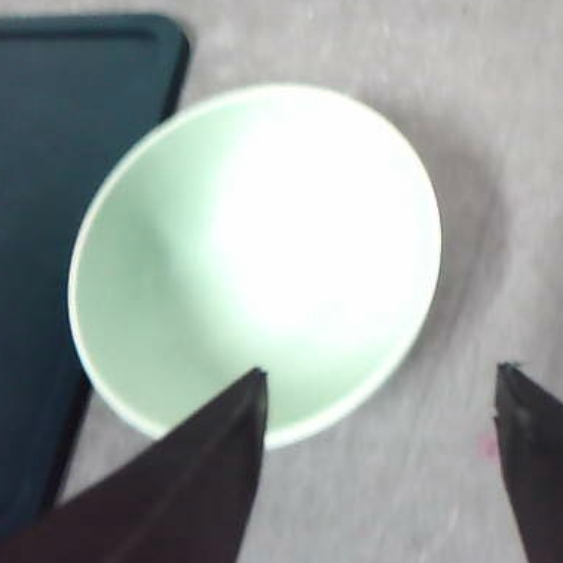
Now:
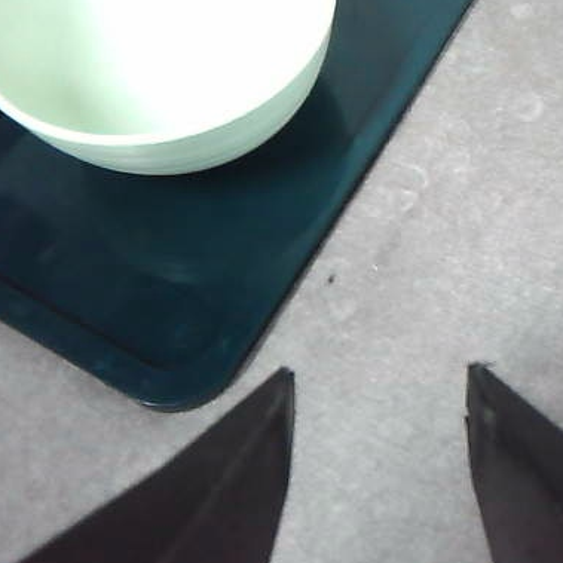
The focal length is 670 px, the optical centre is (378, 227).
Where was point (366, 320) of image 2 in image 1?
hidden
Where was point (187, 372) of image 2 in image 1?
[4, 524]
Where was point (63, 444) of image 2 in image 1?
out of view
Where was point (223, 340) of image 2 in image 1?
[27, 485]
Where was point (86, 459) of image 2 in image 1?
out of view
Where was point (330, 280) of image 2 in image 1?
hidden
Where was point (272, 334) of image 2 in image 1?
[72, 461]
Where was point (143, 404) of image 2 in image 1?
out of view
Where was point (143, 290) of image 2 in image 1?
out of view
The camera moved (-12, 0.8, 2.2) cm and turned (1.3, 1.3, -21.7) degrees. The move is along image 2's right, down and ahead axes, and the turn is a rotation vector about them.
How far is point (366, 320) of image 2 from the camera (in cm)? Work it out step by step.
In image 1: hidden, so can't triangulate
Depth by eye ≈ 25.1 cm
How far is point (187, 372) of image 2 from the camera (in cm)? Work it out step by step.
In image 1: (4, 524)
Lens distortion: small
Corrected for the turn = (4, 524) rotated by (-1.3, -1.3, 21.7) degrees = (-108, 380)
Shift in x = -108 - 187 = -295 px
Pixels from centre = -108 - 378 = -486 px
Depth = (focal length * move right - pixels from centre * move ahead) / shift = (670 * (-12) - (-486) * 2.2) / (-295) = (-8040 - (-1069.2)) / (-295) = -6970.8 / (-295) = 23.6 cm
